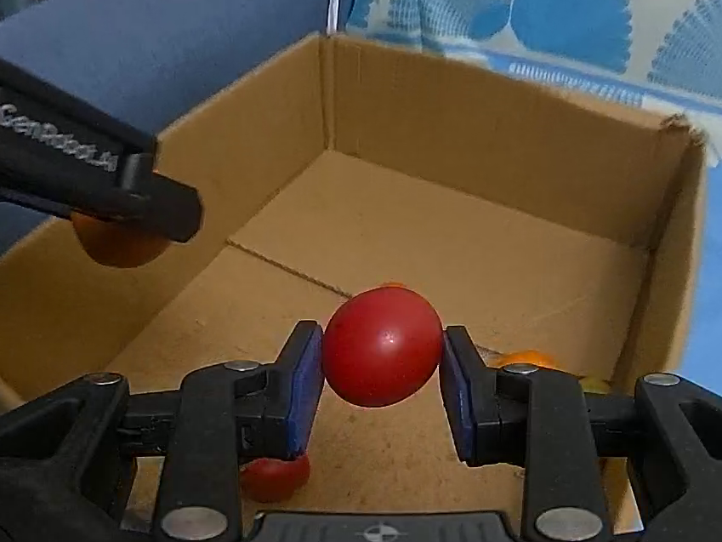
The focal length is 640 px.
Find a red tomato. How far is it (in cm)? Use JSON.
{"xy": [382, 345], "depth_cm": 13.1}
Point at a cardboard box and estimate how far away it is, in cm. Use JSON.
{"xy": [349, 168], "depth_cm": 49.3}
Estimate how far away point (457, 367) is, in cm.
11.5
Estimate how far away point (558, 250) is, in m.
0.425
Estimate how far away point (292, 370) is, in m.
0.111
